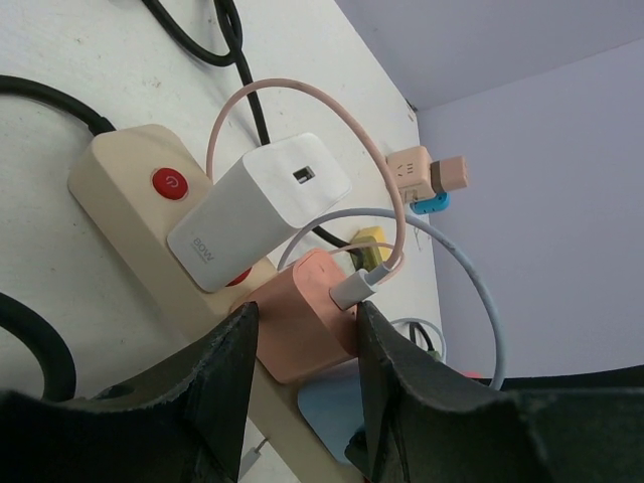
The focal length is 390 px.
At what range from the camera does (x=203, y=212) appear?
0.140 meters

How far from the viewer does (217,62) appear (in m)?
0.253

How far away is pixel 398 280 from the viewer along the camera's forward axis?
53.4 centimetres

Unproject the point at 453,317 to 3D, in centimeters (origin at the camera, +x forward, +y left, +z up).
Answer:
(73.2, -23.4, -13.6)

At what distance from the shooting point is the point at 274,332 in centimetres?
14.8

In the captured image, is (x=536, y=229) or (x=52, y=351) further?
(x=536, y=229)

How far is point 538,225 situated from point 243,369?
2.309 ft

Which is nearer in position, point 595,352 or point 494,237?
point 595,352

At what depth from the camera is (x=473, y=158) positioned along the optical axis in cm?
76.4

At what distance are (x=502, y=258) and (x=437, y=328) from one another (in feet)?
0.607

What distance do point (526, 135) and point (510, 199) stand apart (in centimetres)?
12.5

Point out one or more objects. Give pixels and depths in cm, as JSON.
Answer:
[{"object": "pink plug", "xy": [302, 314], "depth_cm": 13.8}, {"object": "power strip", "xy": [111, 171], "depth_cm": 15.4}]

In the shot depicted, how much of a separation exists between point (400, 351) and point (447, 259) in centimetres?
69.3

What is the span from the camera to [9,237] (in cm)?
15.0

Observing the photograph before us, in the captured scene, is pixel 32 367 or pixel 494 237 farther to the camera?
pixel 494 237

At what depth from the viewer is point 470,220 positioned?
29.42 inches

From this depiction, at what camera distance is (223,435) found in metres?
0.090

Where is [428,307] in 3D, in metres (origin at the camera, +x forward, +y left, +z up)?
(0.641, -0.163, -0.102)
